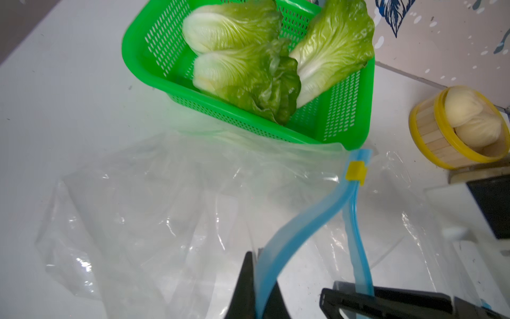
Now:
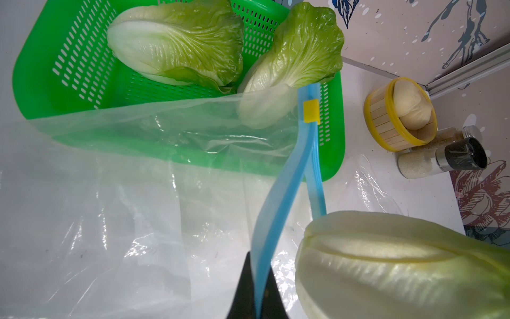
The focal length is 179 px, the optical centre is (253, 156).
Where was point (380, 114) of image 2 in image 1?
[427, 122]
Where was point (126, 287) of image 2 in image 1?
[154, 209]
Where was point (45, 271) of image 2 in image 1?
[108, 178]
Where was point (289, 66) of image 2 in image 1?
[318, 50]
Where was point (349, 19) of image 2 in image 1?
[399, 27]
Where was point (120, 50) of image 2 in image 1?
[188, 35]
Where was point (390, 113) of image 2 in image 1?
[439, 121]
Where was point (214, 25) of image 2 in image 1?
[258, 18]
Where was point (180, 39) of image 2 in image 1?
[231, 26]
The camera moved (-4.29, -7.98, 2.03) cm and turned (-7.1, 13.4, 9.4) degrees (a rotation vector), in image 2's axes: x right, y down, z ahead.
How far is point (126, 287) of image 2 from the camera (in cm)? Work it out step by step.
Match in image 1: (154, 209)
Lens distortion: small, but non-square pixels can throw off triangulation
Estimated depth ≈ 22.3 cm
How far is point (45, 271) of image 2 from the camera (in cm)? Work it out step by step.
Match in image 1: (108, 178)
Lens distortion: small, but non-square pixels can throw off triangulation
Estimated depth ≈ 20.3 cm
